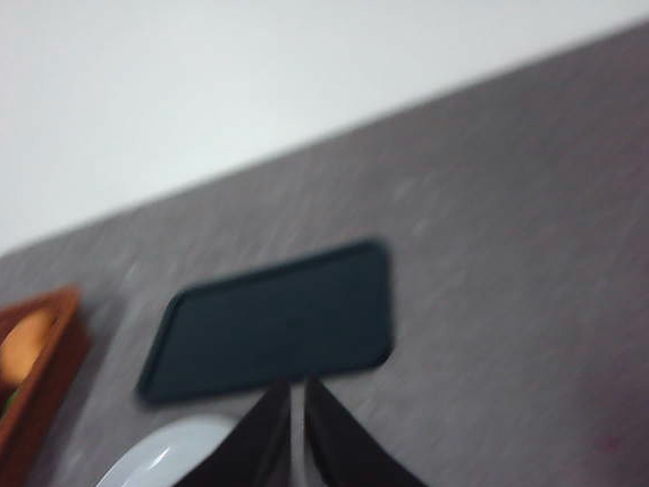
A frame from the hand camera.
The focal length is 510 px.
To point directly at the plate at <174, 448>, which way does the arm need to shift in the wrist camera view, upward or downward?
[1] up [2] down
[2]
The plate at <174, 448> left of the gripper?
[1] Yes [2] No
[1]
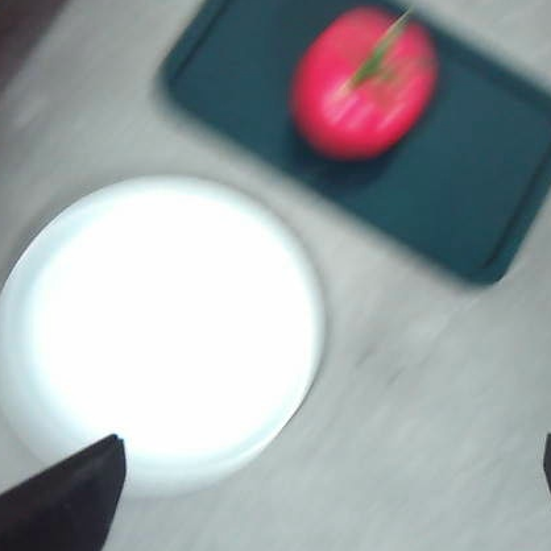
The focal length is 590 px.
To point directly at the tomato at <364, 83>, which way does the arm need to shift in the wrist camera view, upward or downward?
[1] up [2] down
[1]
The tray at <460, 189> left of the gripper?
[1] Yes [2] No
[2]
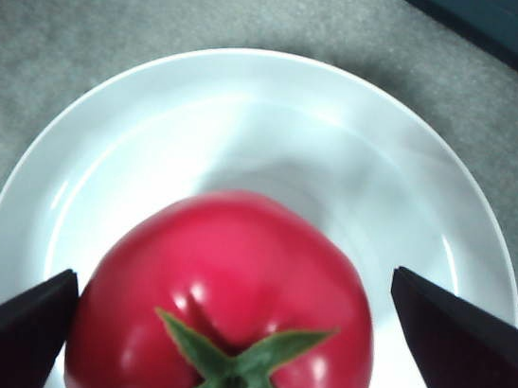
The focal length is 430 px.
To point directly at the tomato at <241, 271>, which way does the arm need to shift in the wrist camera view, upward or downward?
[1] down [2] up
[2]
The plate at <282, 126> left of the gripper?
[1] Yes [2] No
[2]
